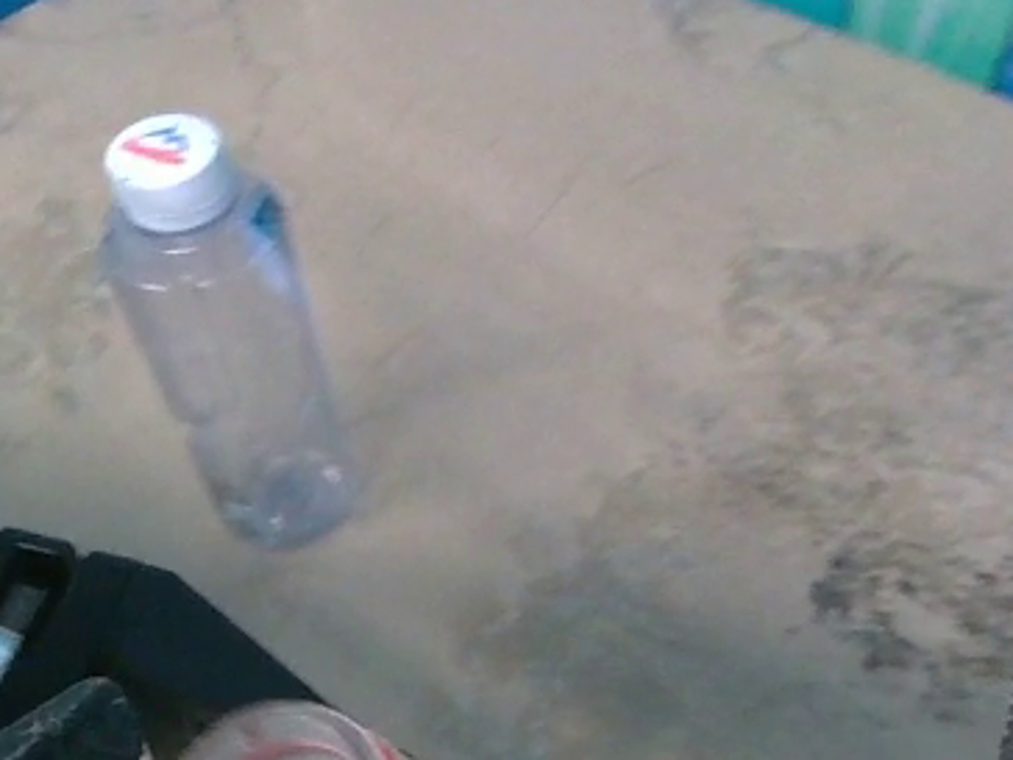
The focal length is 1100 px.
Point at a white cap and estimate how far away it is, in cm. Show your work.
Position in the image: (171, 173)
Edges: (145, 118), (195, 227)
Span in pixels = √((195 - 145)² + (227 - 118)²) = 120 px
Physical span ≈ 3.4 cm
Distance = focal length × physical span / span in pixels = 1100 × 3.4 / 120 = 31.2 cm
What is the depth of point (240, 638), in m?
0.197
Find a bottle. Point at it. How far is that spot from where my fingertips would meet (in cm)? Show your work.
Where the fingertips would meet: at (573, 735), depth ≈ 9.6 cm
Bottle: at (201, 265), depth ≈ 31.2 cm
Forward = object depth - fingertip depth = 31.2 - 9.6 = 21.6 cm
Right of the fingertips ≈ -10.3 cm
Down from the fingertips ≈ -6.1 cm
Distance = √(forward² + right² + down²) = √(21.6² + (-10.3)² + (-6.1)²) = 24.7 cm
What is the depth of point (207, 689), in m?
0.190
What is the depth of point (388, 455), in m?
0.454
